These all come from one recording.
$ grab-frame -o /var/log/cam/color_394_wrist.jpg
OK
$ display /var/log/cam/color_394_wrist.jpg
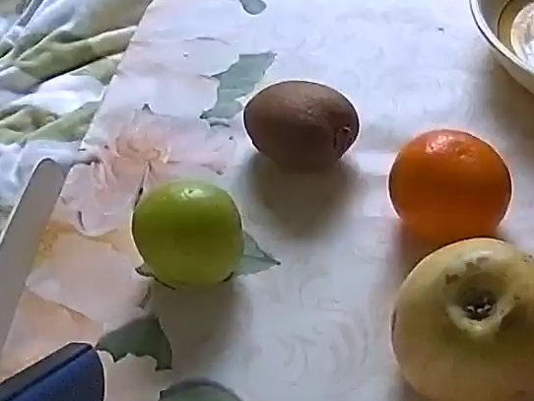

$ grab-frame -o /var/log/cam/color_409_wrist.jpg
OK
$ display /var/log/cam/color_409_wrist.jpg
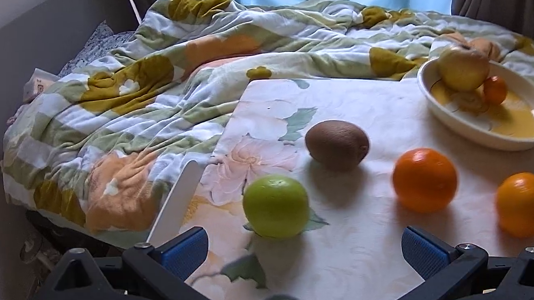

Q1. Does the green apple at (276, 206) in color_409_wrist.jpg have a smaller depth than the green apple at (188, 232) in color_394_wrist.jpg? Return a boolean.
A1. True

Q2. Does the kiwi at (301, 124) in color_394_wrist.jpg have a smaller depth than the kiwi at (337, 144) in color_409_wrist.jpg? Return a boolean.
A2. False

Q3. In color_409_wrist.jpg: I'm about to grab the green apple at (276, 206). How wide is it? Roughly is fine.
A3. 5 cm.

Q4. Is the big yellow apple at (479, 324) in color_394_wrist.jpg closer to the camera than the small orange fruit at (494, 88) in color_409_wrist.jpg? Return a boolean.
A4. True

